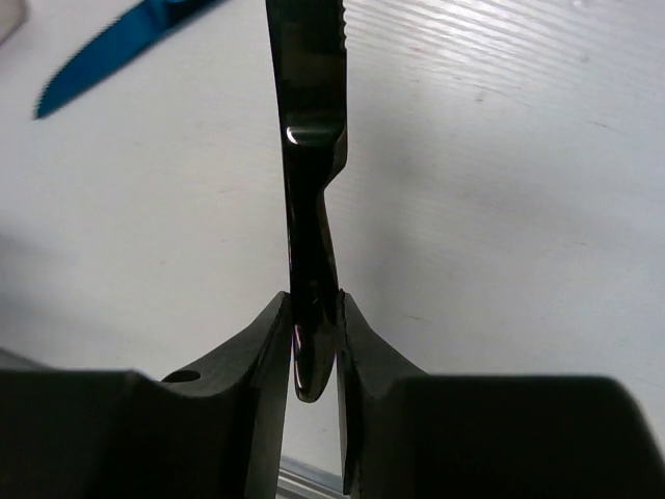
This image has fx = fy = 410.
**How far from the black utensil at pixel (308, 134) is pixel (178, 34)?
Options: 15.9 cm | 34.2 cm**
15.9 cm

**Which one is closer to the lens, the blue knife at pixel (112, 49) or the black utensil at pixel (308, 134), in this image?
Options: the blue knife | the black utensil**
the black utensil

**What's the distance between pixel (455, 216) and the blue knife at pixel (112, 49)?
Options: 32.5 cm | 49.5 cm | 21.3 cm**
21.3 cm

